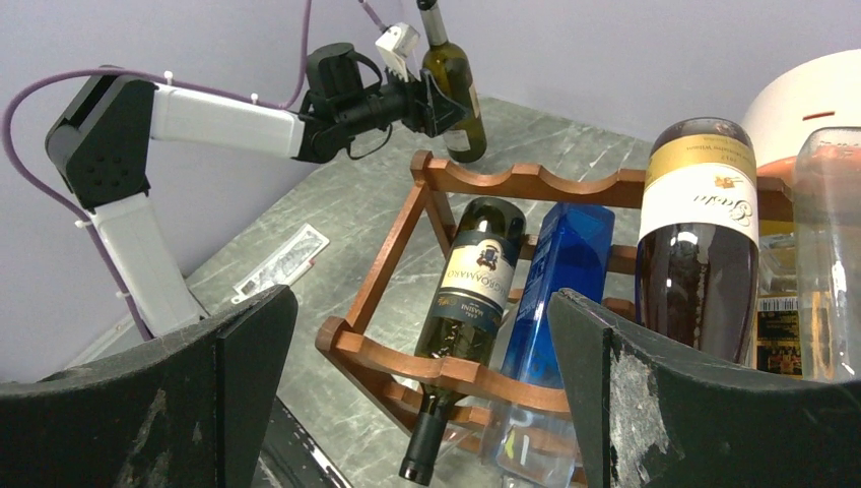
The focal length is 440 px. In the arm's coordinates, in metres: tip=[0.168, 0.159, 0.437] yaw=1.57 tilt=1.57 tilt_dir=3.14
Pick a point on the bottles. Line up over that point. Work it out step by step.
Bottles: at (428, 432)
Where the gripper would land: (507, 470)
Error right in the picture ≈ -0.071 m
Error up in the picture ≈ 0.044 m
Picture right, in the arm's axes = (cos(yaw), sin(yaw)) = (cos(1.57), sin(1.57)) = (0.001, 1.000)
Picture up, in the arm's axes = (-sin(yaw), cos(yaw)) = (-1.000, 0.001)
Move = error right * picture right + error up * picture up = -0.071 * (0.001, 1.000) + 0.044 * (-1.000, 0.001) = (-0.044, -0.071) m
Goal = tip + move = (0.168, 0.159) + (-0.044, -0.071) = (0.124, 0.088) m
Distance to move = sqrt((-0.044)^2 + (-0.071)^2) = 0.084 m
Lined up before moving (within 0.02 m)? 0.084 >= 0.02, so no
